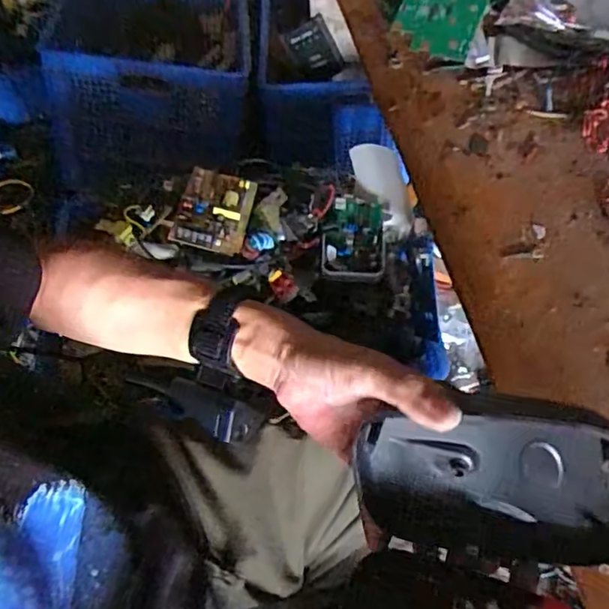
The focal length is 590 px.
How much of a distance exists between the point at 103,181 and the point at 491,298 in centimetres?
122.6

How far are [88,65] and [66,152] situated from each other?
10.16 inches

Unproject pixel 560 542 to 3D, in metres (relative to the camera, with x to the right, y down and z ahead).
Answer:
(0.139, 0.129, 0.318)

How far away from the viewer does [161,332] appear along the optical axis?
428 millimetres

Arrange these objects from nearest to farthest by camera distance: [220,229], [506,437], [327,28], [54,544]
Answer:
[506,437] → [54,544] → [220,229] → [327,28]

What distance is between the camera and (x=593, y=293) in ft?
1.615

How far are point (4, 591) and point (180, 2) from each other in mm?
1789

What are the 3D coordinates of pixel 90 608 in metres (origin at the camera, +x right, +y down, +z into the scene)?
(-0.148, 0.210, 0.405)

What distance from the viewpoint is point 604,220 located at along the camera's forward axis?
530 mm

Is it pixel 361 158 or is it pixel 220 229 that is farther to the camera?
pixel 361 158

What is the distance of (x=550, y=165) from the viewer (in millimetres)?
572

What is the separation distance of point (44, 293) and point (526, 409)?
351 millimetres

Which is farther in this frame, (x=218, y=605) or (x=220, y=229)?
(x=220, y=229)

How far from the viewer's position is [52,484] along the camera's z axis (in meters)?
0.375

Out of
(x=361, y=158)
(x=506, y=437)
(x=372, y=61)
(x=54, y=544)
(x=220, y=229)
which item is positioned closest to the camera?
(x=506, y=437)

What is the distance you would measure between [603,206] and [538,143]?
9.9cm

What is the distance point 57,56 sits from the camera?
125.8 centimetres

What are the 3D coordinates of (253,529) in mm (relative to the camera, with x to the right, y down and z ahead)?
(-48, 213, 555)

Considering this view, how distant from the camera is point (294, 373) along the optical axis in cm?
36.1

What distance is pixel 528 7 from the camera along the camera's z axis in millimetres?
628

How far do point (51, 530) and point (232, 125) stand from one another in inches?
43.42

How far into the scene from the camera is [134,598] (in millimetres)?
465
